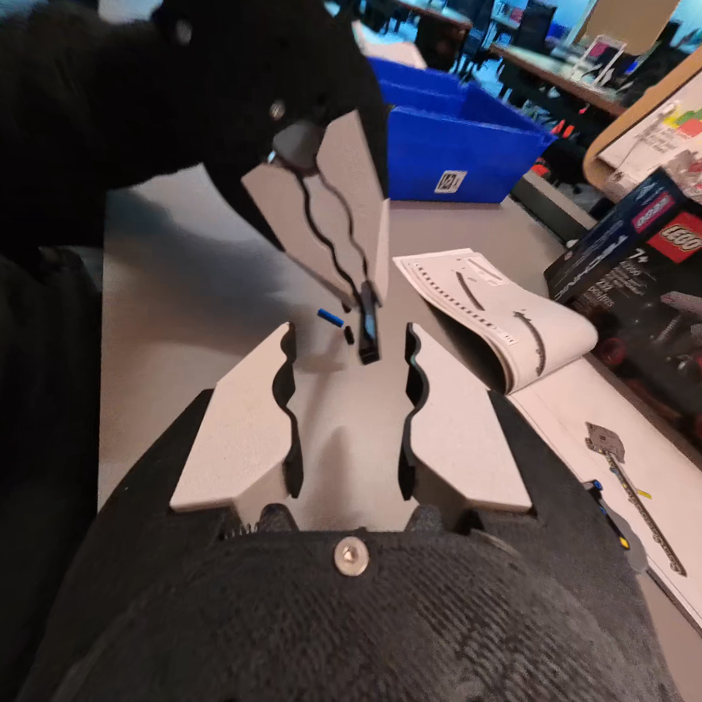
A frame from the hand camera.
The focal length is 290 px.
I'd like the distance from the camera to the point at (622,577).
0.051 m
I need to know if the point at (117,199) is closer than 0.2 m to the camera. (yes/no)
no
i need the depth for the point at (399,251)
0.340 m
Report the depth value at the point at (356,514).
0.172 m
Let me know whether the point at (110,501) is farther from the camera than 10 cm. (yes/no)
no
